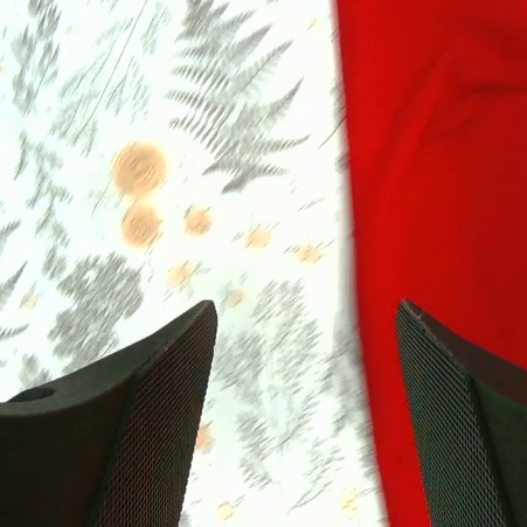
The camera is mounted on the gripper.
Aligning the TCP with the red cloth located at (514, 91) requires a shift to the right.
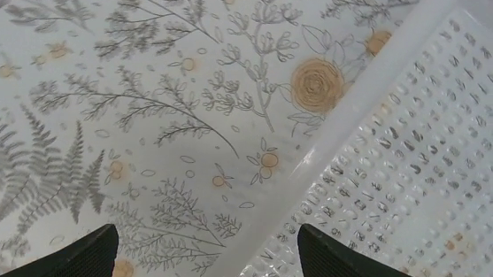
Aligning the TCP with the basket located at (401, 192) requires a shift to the right.
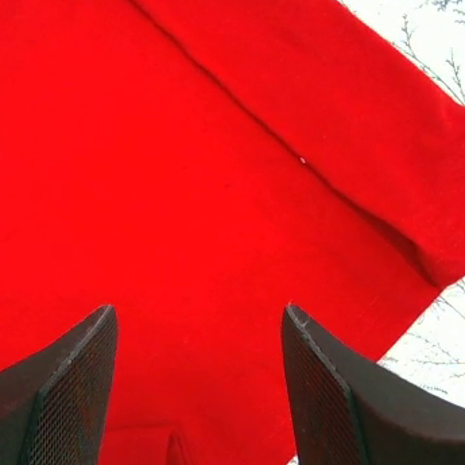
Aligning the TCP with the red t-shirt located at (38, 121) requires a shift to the left.
